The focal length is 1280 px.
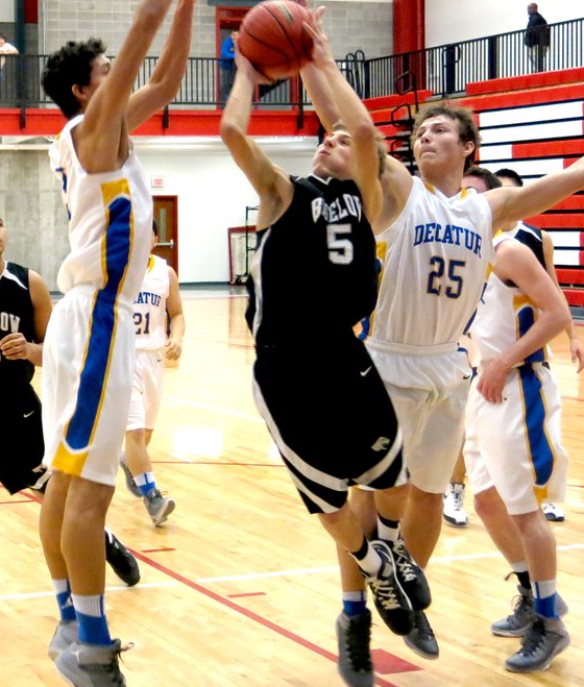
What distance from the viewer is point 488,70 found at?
23.7 meters

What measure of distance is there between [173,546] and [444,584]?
146 centimetres

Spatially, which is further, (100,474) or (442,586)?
(442,586)

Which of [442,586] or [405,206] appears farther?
[442,586]

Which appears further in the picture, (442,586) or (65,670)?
(442,586)

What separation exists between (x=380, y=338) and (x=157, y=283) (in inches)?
137

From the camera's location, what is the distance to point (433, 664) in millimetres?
4547

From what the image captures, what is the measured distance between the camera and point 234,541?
6420 millimetres

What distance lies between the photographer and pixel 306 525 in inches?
264

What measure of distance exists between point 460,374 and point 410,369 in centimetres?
20

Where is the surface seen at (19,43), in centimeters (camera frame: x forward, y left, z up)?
(2786, 600, 661)

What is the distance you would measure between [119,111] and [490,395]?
181 cm

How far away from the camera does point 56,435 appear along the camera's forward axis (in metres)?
3.74

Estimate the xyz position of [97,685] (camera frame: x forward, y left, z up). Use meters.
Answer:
(3.64, 0.55, -0.97)

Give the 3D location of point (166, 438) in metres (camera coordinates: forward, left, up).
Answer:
(9.52, 0.94, -0.71)

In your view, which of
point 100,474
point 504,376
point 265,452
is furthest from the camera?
point 265,452

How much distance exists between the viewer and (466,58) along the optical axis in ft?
80.9

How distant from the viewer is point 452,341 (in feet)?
14.4

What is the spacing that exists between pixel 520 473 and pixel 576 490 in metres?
3.08

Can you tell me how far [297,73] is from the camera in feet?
13.6

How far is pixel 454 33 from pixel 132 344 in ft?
79.4

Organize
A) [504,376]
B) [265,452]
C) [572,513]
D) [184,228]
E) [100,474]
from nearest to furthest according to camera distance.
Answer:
[100,474]
[504,376]
[572,513]
[265,452]
[184,228]

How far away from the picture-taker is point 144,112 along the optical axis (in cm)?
403
